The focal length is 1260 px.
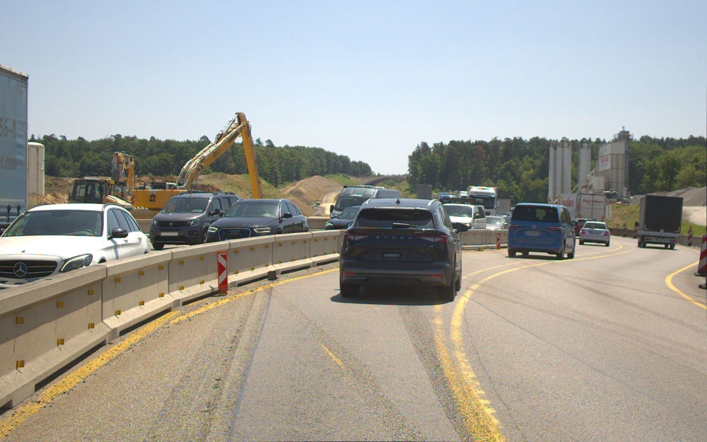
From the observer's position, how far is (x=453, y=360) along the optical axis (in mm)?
12333

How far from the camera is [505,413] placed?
9294 millimetres

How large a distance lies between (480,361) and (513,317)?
5.30 meters

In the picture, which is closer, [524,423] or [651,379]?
[524,423]

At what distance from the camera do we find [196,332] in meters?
14.4

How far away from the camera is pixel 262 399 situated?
9.55m

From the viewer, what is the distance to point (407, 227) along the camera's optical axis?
1876 cm

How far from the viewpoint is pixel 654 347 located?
47.8 ft

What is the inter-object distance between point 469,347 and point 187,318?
4146mm

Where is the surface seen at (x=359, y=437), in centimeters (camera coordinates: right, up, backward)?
(5, -141, -812)

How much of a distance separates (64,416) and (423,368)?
13.3 feet

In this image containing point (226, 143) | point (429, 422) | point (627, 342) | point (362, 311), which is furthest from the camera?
point (226, 143)

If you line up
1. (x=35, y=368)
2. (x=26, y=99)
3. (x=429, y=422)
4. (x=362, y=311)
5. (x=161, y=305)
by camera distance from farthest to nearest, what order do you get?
(x=26, y=99) → (x=362, y=311) → (x=161, y=305) → (x=35, y=368) → (x=429, y=422)

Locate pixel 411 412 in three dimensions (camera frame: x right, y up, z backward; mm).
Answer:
(439, -1418, -9183)

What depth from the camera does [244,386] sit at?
10.3 metres

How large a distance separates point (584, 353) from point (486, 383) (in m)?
3.02

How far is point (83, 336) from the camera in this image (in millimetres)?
11810

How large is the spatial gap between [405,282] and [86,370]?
8.30 meters

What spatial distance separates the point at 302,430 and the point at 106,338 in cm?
475

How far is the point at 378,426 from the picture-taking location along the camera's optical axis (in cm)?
852

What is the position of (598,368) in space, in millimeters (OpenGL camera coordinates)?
(2388, -1460, -12197)

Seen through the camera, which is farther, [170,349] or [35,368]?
[170,349]
